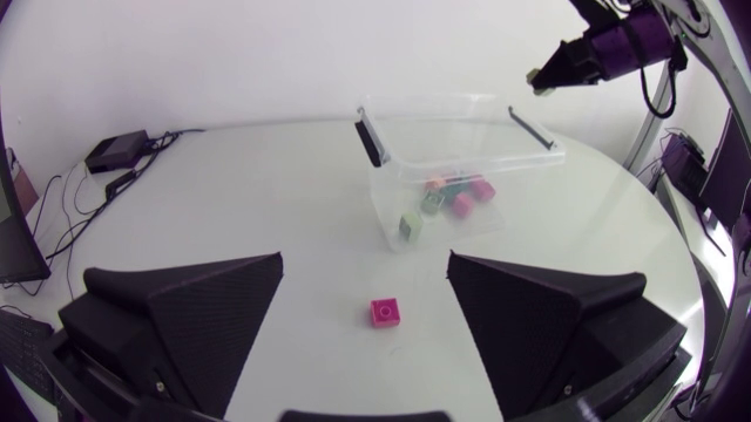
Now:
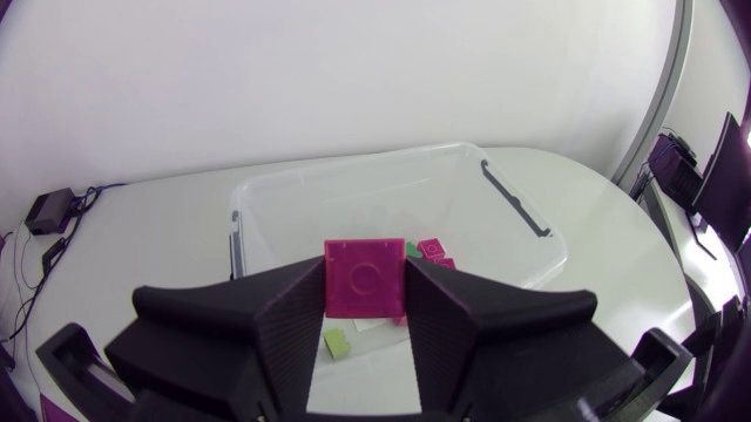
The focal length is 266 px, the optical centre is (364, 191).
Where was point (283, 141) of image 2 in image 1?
[356, 103]
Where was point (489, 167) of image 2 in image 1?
[514, 110]
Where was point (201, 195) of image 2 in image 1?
[286, 137]
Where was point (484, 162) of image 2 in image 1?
[510, 107]
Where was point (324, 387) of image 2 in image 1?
[399, 261]
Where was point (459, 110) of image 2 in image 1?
[493, 91]
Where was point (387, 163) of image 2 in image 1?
[450, 100]
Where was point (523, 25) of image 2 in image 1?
[542, 26]
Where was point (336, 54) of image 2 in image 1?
[403, 39]
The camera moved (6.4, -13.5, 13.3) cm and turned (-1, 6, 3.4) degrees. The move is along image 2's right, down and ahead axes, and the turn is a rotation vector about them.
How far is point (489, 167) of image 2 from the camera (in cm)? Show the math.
In image 1: (514, 110)
Lens distortion: too large to triangulate
Depth ≈ 29.0 cm
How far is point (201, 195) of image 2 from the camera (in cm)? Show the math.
In image 1: (286, 137)
Lens distortion: too large to triangulate
Depth ≈ 45.9 cm
